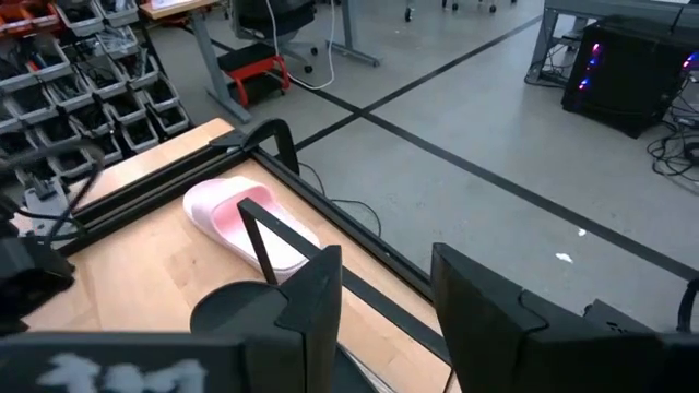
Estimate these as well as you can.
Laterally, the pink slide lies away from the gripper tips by two hundred four millimetres to the left.
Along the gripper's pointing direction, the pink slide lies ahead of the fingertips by three hundred sixty-two millimetres.
